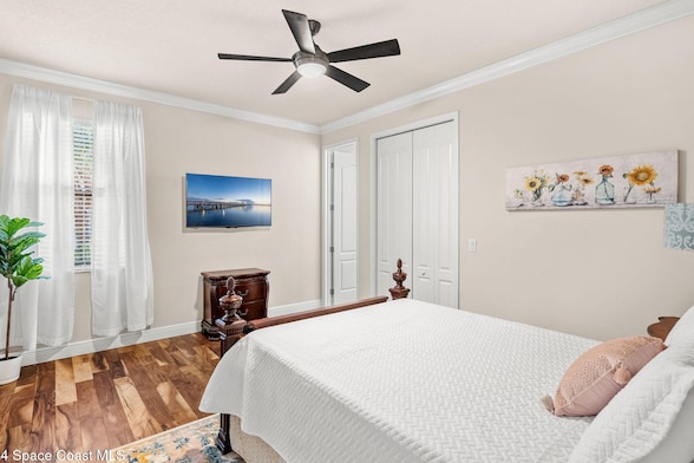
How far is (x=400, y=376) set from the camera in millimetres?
1480

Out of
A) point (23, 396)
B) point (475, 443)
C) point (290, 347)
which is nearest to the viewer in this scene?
point (475, 443)

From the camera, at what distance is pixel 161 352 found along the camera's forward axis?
11.6 ft

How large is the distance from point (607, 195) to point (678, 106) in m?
0.65

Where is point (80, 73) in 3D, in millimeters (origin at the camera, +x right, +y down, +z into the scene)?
(-2428, -1438, 3262)

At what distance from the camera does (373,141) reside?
14.5 feet

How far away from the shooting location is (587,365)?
4.04 ft

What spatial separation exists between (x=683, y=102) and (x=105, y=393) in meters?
4.41

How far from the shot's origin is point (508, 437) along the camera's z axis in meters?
1.08

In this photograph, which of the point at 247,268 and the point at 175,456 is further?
the point at 247,268

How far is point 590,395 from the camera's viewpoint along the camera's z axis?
1148 millimetres

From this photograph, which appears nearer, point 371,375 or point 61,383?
point 371,375

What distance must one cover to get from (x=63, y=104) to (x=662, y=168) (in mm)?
4769

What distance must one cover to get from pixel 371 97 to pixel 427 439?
3.59 m

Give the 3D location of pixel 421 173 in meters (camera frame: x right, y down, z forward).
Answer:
(0.81, -0.63, 3.91)

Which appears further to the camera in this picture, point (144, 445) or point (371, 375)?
point (144, 445)

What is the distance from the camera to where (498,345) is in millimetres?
1874

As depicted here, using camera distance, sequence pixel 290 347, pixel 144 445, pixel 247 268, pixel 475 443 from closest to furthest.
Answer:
pixel 475 443, pixel 290 347, pixel 144 445, pixel 247 268

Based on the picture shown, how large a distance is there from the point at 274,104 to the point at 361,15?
6.64 ft

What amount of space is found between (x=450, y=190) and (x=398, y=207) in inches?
27.9

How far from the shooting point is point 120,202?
3.54m

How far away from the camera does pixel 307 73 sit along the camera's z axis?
2.46m

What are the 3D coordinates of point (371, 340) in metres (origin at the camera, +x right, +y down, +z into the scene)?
(0.13, 0.57, 1.90)
